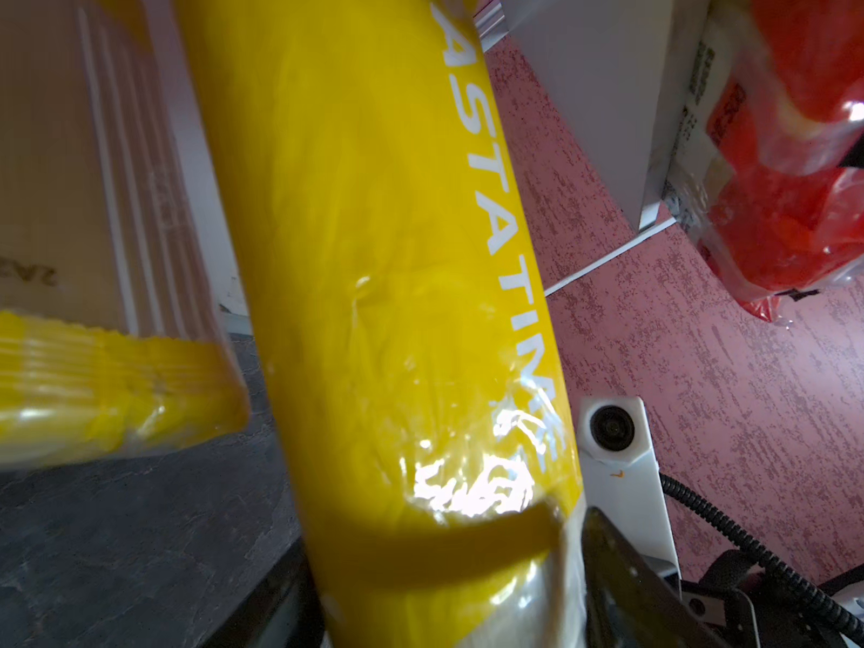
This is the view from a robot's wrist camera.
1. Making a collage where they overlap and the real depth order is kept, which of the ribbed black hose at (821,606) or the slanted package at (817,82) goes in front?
the slanted package
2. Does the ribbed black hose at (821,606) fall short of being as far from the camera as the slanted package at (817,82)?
no
